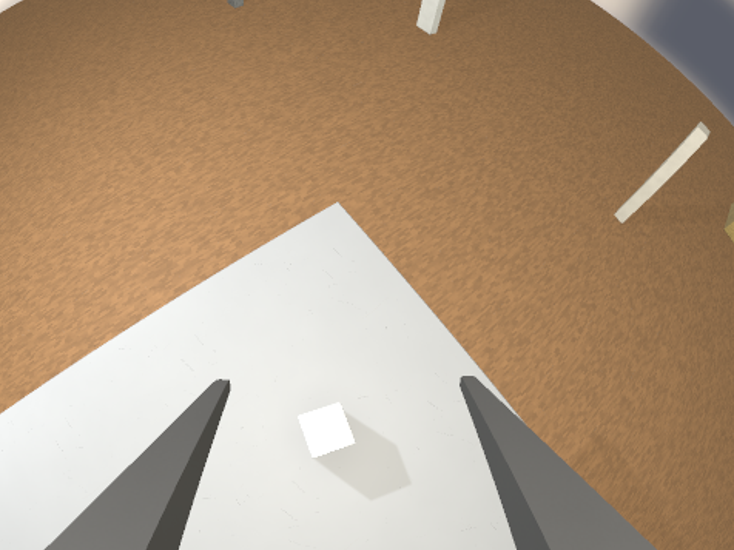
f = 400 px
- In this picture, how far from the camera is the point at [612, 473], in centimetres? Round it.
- Roughly 118 centimetres.
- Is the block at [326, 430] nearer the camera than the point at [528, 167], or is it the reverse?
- The block at [326, 430], it seems.
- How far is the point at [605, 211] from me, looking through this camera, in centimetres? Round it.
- Around 170 centimetres.
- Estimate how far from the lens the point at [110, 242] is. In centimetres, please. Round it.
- Looks like 129 centimetres.
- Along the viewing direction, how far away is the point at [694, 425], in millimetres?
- The camera is 1294 millimetres from the point at [694, 425].
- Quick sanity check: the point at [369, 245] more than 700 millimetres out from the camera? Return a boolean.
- False
